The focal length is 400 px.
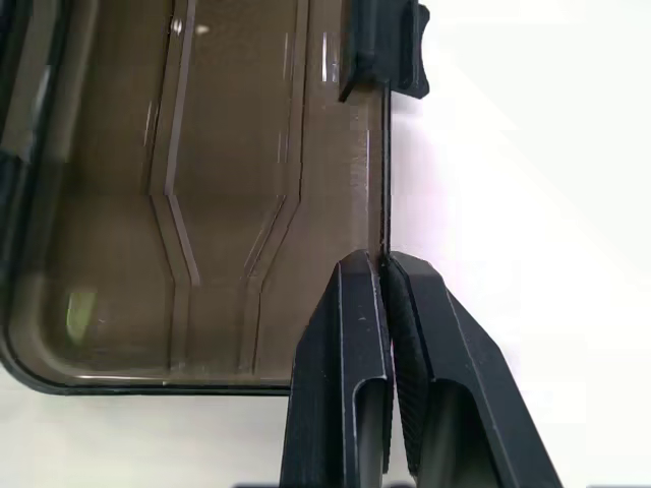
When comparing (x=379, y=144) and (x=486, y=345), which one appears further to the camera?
(x=379, y=144)

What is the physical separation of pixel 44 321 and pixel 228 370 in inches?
1.99

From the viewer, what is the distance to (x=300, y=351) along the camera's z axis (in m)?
0.07

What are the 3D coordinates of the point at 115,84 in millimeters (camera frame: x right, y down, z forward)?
(-65, -51, 126)

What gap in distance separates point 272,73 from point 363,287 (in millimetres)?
87

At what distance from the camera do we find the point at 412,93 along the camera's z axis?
110 millimetres

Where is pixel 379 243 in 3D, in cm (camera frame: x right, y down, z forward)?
(1.5, 0.0, 10.1)

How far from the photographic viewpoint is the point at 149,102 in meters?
0.13

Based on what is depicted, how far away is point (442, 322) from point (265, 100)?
9.3 cm

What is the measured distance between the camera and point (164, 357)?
107 mm

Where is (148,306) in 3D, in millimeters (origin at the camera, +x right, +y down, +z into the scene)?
(-48, 17, 111)

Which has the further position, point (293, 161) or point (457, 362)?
point (293, 161)

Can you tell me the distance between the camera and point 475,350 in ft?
0.21

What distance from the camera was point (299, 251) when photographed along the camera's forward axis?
0.12 metres

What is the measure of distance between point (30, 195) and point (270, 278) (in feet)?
0.23

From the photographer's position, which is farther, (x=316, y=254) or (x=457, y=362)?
(x=316, y=254)

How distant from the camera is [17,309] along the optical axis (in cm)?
10.3

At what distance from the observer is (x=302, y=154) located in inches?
4.84

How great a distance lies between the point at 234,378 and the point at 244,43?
105mm

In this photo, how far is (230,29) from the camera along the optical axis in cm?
13.3

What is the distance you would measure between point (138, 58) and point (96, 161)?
0.123 ft
